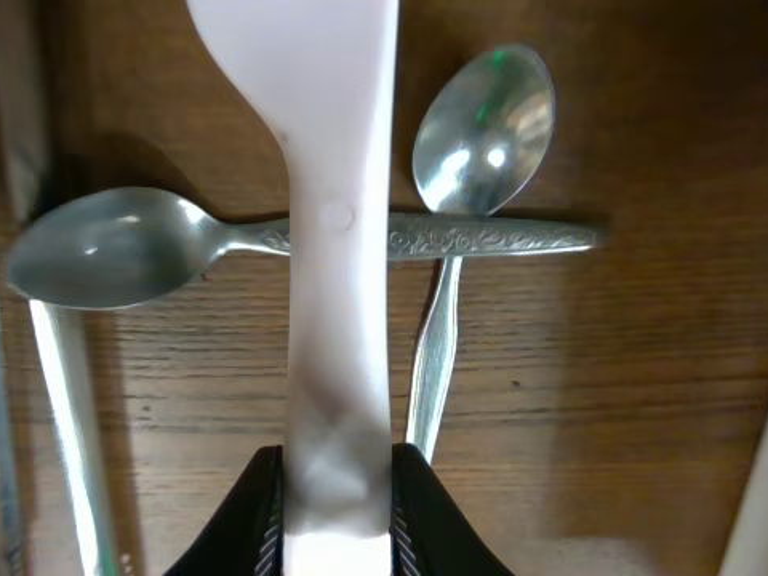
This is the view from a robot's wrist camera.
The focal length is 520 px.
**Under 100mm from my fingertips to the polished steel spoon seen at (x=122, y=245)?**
Yes.

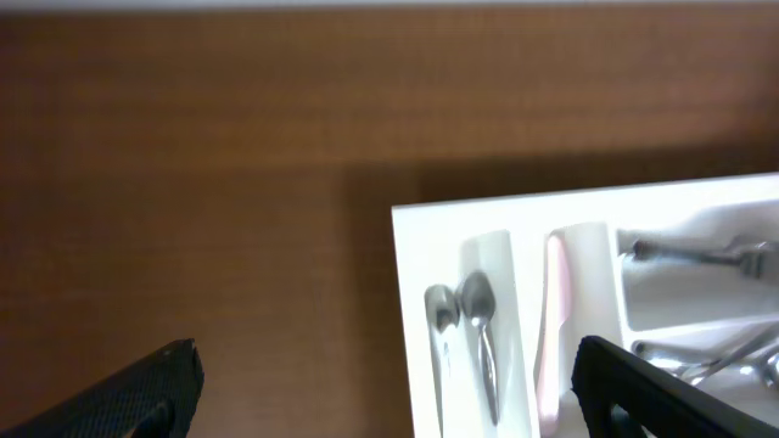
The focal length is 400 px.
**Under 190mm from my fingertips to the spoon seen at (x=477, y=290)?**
No.

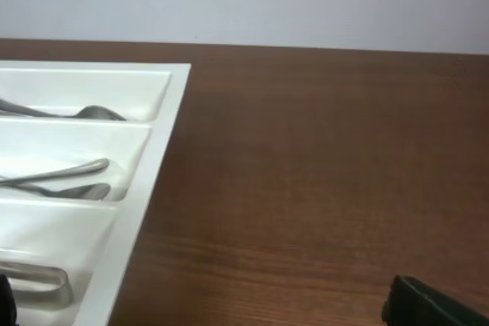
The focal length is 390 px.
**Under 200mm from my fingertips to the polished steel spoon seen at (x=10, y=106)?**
No.

